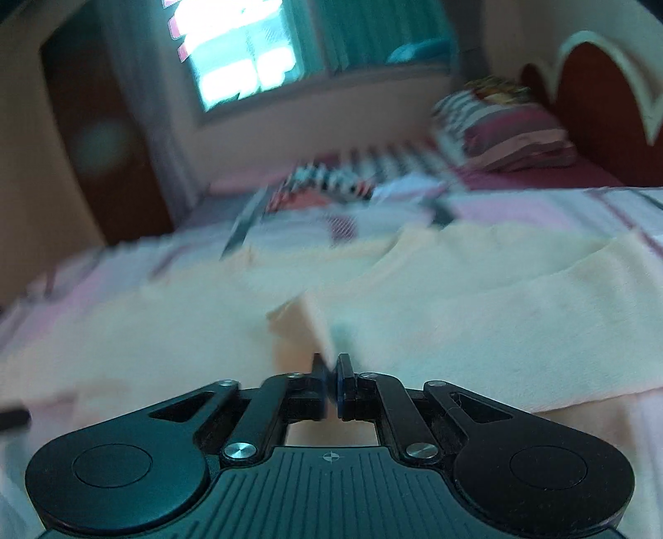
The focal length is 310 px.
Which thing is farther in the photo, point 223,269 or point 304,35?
point 304,35

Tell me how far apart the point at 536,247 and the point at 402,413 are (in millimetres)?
229

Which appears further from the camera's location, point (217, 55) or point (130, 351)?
point (217, 55)

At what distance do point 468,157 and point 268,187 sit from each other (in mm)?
930

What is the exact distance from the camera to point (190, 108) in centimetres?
157.6

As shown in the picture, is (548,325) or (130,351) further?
(130,351)

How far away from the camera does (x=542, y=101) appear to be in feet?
3.697

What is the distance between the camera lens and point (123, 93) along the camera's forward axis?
1.362m

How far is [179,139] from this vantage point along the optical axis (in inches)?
65.34

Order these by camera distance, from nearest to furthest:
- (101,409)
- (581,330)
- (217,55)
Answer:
(581,330), (101,409), (217,55)

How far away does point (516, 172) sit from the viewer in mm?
994

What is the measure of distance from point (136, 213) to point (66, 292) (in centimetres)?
192.0

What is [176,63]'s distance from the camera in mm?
1377

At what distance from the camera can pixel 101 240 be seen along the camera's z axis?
209.6 cm

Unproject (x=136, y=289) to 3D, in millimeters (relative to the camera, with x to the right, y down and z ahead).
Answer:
(-233, 2, 319)

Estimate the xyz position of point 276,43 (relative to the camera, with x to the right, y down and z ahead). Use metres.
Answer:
(-0.337, -1.489, 1.436)

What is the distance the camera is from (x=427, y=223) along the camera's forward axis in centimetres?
29.3

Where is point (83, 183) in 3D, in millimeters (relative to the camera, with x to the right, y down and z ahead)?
(-2003, -840, 1787)

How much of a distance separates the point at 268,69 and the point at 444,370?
202.4cm

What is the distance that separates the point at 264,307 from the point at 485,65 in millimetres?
1879

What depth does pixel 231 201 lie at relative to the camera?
1399mm

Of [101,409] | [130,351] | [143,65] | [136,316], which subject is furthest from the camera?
[143,65]

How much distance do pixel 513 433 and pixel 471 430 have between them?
11 mm
